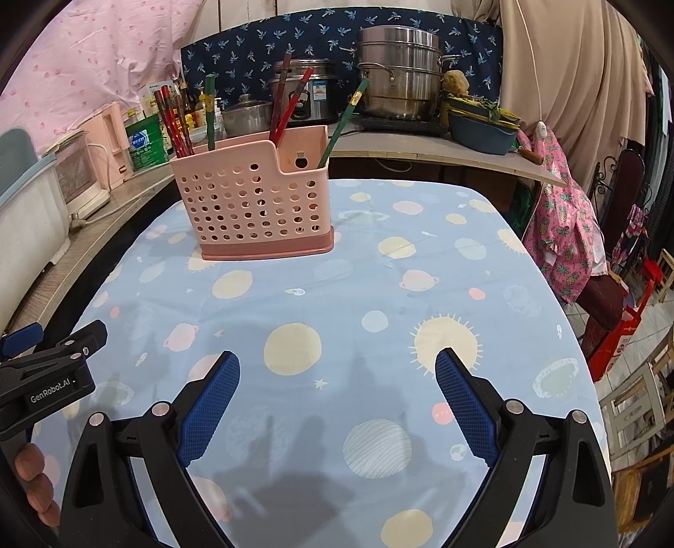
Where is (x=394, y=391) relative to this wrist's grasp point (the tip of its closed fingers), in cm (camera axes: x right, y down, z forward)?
(4.3, 4.9, 6.3)

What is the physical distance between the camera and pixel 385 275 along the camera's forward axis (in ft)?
0.938

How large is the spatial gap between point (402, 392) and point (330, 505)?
0.343 feet

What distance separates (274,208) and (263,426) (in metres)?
0.220

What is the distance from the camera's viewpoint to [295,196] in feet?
0.899

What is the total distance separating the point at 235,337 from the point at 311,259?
130 millimetres

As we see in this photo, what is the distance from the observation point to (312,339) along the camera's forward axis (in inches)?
9.14

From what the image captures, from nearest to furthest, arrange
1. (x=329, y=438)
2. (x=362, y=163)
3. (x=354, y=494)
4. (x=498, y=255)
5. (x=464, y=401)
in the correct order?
(x=464, y=401), (x=354, y=494), (x=329, y=438), (x=498, y=255), (x=362, y=163)

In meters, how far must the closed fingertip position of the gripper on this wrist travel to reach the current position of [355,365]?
0.089

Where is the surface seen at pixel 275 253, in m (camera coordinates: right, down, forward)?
(-0.078, -0.038, 0.318)

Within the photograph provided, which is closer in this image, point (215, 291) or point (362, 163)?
point (215, 291)

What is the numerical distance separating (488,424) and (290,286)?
0.243 metres

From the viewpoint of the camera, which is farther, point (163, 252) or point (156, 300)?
point (163, 252)

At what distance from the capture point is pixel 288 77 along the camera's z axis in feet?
2.133

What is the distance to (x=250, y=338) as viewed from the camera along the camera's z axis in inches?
9.23

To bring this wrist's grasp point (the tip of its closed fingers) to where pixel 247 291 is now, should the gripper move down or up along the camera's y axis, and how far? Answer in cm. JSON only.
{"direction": "up", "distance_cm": 2.8}

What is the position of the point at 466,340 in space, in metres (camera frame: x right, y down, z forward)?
(0.119, 0.053, 0.219)

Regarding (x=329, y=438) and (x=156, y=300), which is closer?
(x=329, y=438)

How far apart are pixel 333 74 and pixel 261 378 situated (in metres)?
0.952

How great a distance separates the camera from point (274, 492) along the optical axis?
13.6 cm

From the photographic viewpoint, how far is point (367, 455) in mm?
156

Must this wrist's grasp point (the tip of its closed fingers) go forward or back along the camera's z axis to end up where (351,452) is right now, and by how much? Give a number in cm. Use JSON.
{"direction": "forward", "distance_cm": 3.0}

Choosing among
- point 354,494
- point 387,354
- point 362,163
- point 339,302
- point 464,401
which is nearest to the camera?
point 464,401

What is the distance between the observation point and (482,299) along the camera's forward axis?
0.252 metres

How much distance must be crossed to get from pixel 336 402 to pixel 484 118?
29.10 inches

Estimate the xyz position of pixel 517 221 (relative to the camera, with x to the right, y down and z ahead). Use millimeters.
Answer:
(630, -219, 749)

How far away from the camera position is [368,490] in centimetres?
13.7
